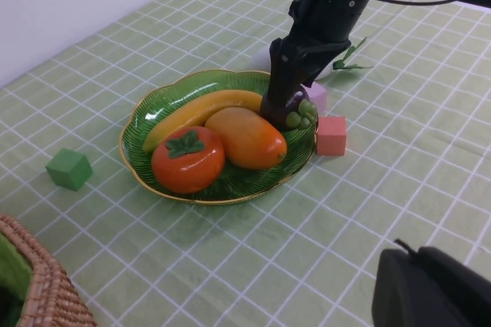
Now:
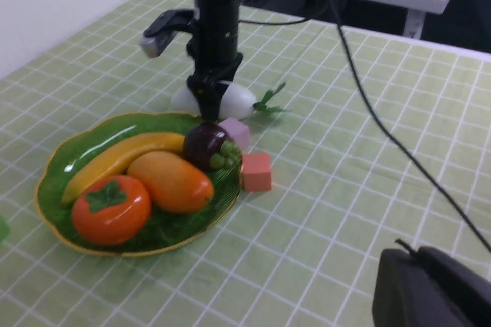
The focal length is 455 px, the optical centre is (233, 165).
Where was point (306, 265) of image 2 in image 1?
[374, 231]
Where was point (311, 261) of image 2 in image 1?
[379, 227]
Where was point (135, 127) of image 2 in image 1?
[216, 84]
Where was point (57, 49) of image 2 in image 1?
[144, 9]
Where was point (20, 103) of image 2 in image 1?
[108, 57]
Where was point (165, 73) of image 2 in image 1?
[247, 35]
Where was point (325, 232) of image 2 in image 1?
[396, 201]
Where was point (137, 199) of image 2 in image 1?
[213, 150]
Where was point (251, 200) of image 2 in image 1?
[322, 163]
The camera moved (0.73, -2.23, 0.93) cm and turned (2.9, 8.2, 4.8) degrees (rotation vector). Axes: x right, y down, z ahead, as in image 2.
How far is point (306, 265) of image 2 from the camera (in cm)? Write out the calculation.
Same point in image 1: (374, 231)
Lens distortion: small
Without the rotation = (374, 231) rotated by (-2.9, -8.2, -4.8) degrees = (312, 243)
Shift in y = 243 − 265 = -22 px
Pixels from centre = 243 − 165 = 78 px
Depth = (focal length × move down − pixels from centre × move ahead) / shift = (455 × (-2.23) − 78 × 0.93) / (-22) = (-1014.65 − 72.54) / (-22) = -1087.19 / (-22) = 49.4 cm
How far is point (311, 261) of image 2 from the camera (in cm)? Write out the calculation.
Same point in image 1: (379, 227)
Lens distortion: small
Without the rotation = (379, 227) rotated by (-2.9, -8.2, -4.8) degrees = (316, 239)
Shift in y = 239 − 261 = -22 px
Pixels from centre = 239 − 165 = 74 px
Depth = (focal length × move down − pixels from centre × move ahead) / shift = (455 × (-2.23) − 74 × 0.93) / (-22) = (-1014.65 − 68.82) / (-22) = -1083.47 / (-22) = 49.2 cm
